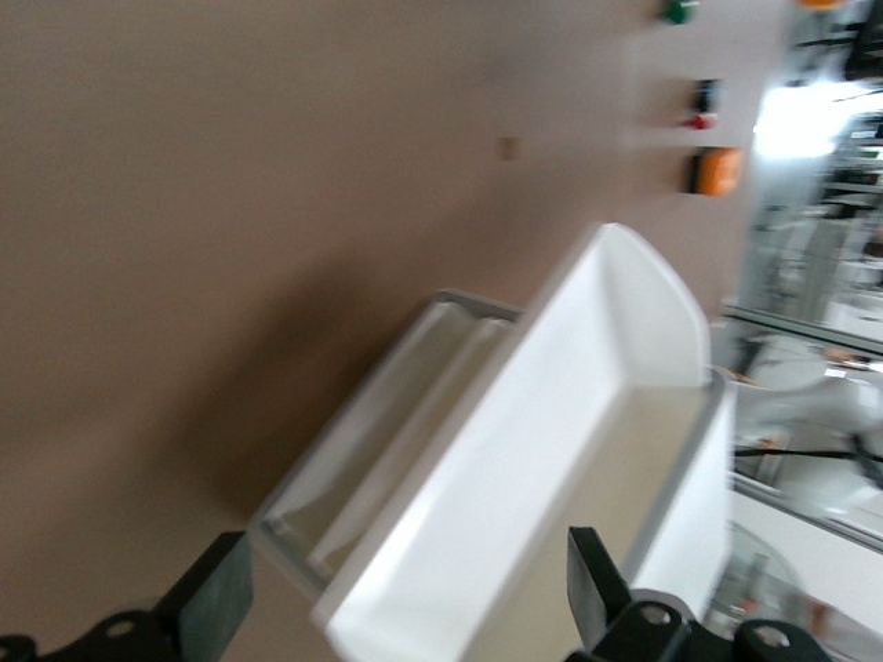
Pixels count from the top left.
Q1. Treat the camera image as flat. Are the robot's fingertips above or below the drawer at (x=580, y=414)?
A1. Below.

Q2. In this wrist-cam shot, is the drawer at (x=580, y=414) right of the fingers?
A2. Yes.

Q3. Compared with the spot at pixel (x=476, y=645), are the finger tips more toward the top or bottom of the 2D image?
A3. Top.

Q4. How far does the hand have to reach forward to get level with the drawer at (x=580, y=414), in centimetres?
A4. 22.5 centimetres.

